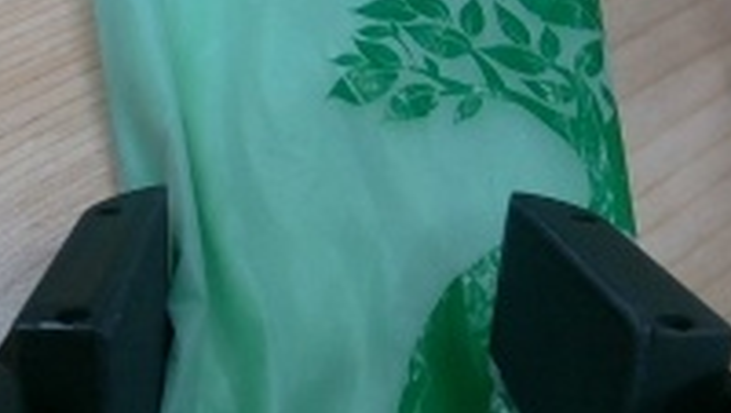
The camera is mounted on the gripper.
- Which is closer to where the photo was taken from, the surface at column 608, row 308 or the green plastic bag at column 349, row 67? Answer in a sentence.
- The nearer to the camera, of the surface at column 608, row 308 and the green plastic bag at column 349, row 67, is the surface at column 608, row 308.
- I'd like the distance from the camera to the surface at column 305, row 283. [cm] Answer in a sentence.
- Looking through the camera, the surface at column 305, row 283 is about 10.0 cm away.
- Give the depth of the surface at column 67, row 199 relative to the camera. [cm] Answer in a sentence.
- The depth of the surface at column 67, row 199 is 11.4 cm.
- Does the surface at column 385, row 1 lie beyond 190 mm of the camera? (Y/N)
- N
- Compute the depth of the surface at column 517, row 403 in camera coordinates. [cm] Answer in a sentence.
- From where the picture was taken, the surface at column 517, row 403 is about 9.7 cm away.
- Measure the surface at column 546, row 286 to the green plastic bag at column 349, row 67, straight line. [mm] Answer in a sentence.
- The segment joining the surface at column 546, row 286 and the green plastic bag at column 349, row 67 has a length of 51 mm.
